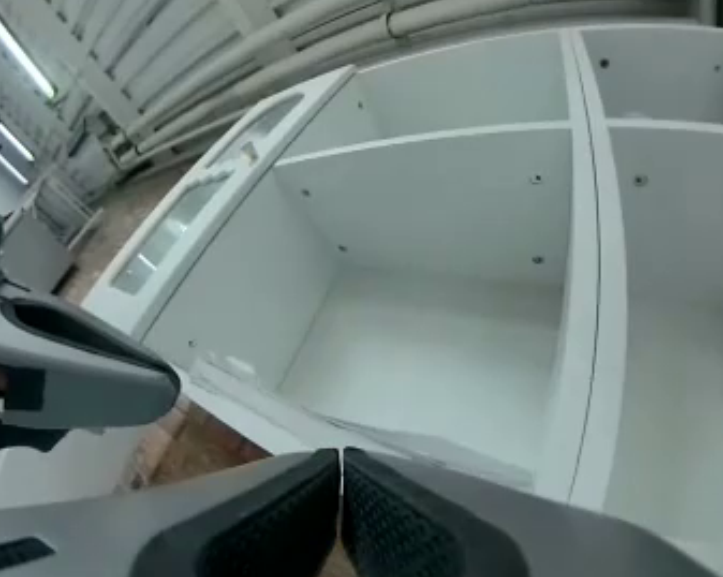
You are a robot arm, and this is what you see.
The depth of the point at <67, 241> is 264.6 cm.
The point at <434, 344> is at a depth of 45.3 cm.
With the point at <597, 395> set to zero depth, the point at <417, 69> sits at 39.7 cm.
The range from the camera to the point at <352, 370> is 48.0 cm.
A straight line from the point at <434, 344> to the point at <417, 69> would be 48.8 cm long.
In camera coordinates, the point at <460, 187> has a depth of 35.4 cm.
The distance of the point at <597, 395> from the point at <352, 370> is about 37.7 cm.
